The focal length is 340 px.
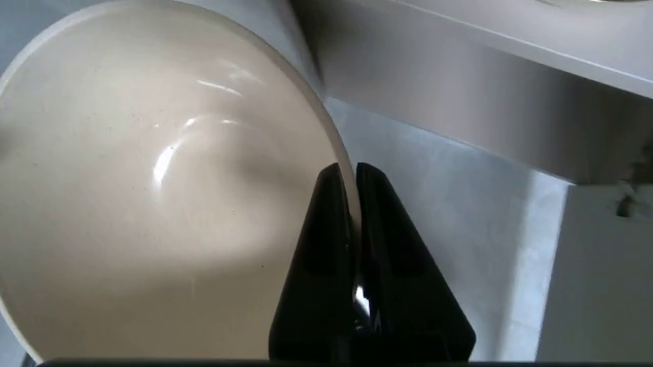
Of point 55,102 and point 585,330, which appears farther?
point 585,330

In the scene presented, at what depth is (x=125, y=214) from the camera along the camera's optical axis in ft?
0.63

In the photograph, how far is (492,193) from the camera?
583 millimetres

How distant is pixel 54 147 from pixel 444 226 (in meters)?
0.56

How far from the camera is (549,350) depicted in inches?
18.85

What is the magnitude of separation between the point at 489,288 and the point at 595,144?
0.29 m

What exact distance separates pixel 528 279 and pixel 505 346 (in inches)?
5.12

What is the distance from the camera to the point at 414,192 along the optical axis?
1.977 ft

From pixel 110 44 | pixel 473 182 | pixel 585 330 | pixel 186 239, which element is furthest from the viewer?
pixel 473 182

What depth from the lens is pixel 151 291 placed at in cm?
19.5

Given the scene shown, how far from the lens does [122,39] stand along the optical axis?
0.14 meters

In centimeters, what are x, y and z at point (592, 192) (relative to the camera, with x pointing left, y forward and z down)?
(-38.5, 48.5, 1.3)

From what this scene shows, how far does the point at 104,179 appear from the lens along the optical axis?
18.8 centimetres

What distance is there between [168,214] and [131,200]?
0.02m

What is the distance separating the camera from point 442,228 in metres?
0.60

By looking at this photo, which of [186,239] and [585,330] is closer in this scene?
[186,239]

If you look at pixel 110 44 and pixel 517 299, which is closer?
pixel 110 44

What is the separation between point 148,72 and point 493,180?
56.3cm

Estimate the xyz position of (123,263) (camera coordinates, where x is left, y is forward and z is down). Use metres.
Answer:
(0.116, 0.192, 0.046)

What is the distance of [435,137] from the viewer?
0.59 metres

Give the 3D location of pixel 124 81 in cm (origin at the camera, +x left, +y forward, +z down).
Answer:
(10.0, 16.6, -5.1)

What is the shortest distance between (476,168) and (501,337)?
0.31 metres

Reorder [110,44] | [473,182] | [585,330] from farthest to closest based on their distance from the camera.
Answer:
1. [473,182]
2. [585,330]
3. [110,44]
